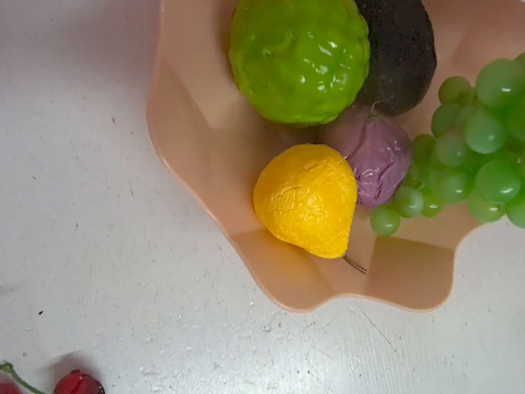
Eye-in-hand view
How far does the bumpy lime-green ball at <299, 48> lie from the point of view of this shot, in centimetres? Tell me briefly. About 22.0 centimetres from the camera.
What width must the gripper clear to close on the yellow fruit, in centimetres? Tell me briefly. Roughly 5.4 centimetres.
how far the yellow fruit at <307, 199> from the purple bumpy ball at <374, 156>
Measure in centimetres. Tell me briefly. Roughly 5.2 centimetres.
